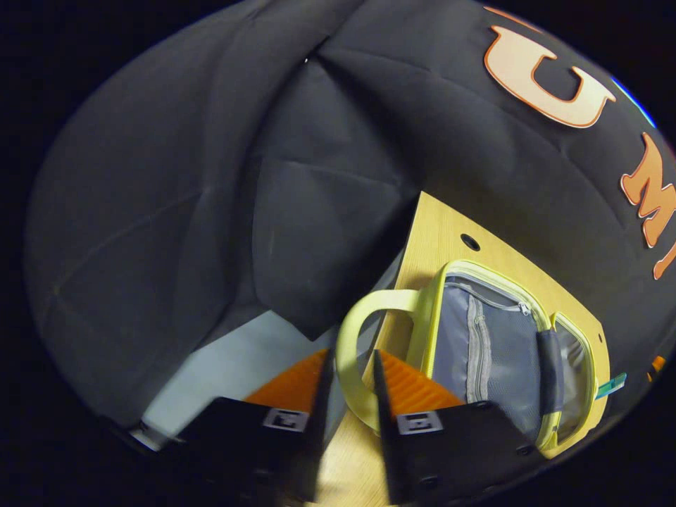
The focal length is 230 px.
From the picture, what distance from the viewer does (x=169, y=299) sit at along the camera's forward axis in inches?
15.17

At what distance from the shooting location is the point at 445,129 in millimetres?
385

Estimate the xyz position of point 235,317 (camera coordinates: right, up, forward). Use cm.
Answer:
(-37.1, -25.4, 72.0)

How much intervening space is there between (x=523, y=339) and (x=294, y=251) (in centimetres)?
56.7

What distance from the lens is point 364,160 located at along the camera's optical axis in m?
0.495

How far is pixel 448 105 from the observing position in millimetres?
333

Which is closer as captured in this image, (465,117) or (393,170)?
(465,117)

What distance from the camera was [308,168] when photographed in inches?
19.17

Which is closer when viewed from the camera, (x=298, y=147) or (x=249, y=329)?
(x=298, y=147)

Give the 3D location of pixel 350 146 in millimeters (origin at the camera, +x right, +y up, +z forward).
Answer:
(24, 283, 468)

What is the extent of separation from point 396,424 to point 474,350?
182 mm

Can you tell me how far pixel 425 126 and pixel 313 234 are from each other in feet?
1.365

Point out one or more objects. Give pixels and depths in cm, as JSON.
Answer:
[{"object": "suitcase", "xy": [506, 352], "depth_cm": 18.6}, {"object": "counter", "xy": [443, 232], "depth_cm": 41.0}]

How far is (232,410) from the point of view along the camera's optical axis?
0.059 m

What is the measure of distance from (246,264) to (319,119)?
0.474 m

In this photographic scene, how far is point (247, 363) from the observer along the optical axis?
2.215 feet

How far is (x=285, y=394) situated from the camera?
8.3cm

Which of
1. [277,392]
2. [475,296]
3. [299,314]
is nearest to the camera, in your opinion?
[277,392]
